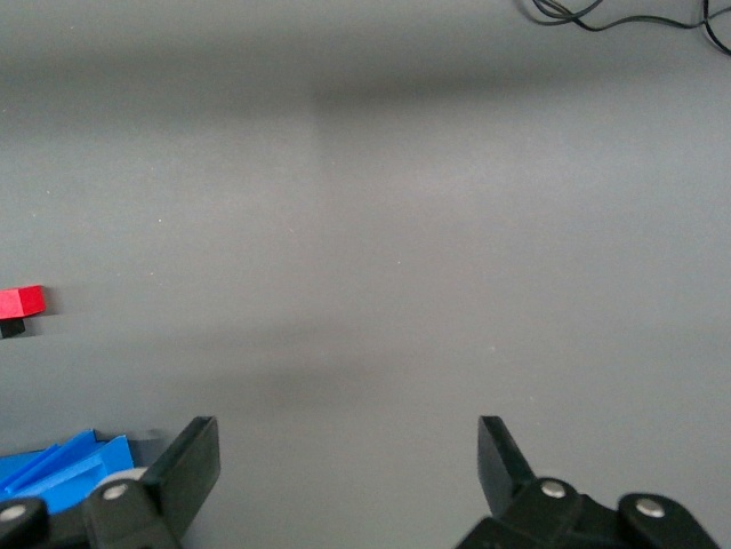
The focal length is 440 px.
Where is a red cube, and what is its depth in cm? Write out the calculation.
Position in the image: (21, 302)
Opposite edges: (19, 287), (24, 318)
Size in pixels = √((24 − 19)² + (318 − 287)²) = 31 px
Real size ≈ 4.1 cm
Distance from the camera = focal length × real size ÷ size in pixels = 440 × 4.1 ÷ 31 = 58.2 cm
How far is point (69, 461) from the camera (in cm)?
55.8
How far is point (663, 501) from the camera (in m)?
0.097
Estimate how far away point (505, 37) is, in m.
0.512
